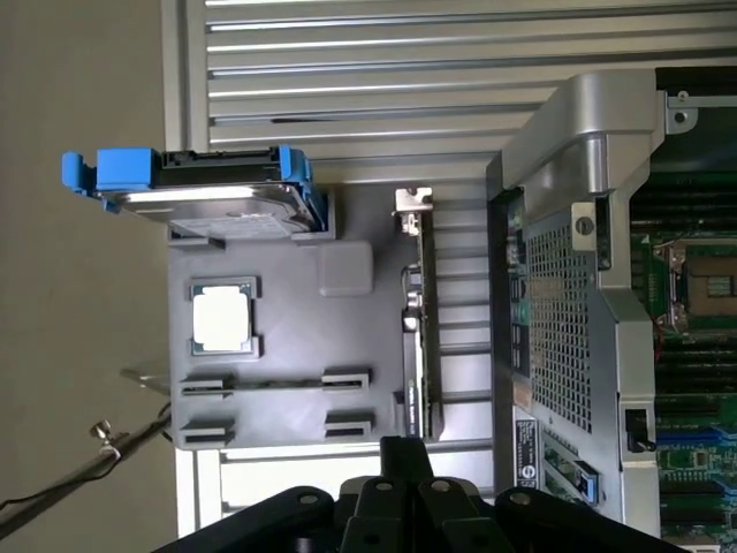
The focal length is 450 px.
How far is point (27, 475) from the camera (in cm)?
121.1
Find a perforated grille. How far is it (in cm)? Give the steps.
Position in the image: (559, 271)
Opposite edges: (557, 230), (561, 415)
Size in pixels = sqrt((561 - 557)**2 + (415 - 230)**2) = 185 px
Actual size ~ 10.9 cm
Depth = focal length * actual size / size in pixels = 450 * 10.9 / 185 = 26.5 cm
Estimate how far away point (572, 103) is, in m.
0.216
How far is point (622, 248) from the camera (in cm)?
22.1
